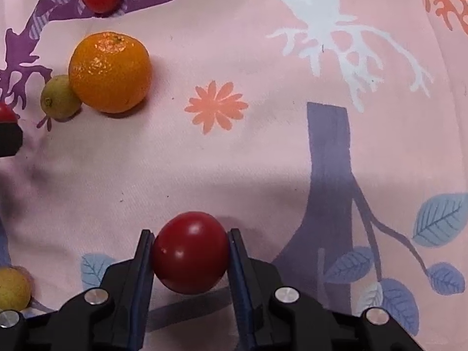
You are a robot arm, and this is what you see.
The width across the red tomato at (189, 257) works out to 3 cm.
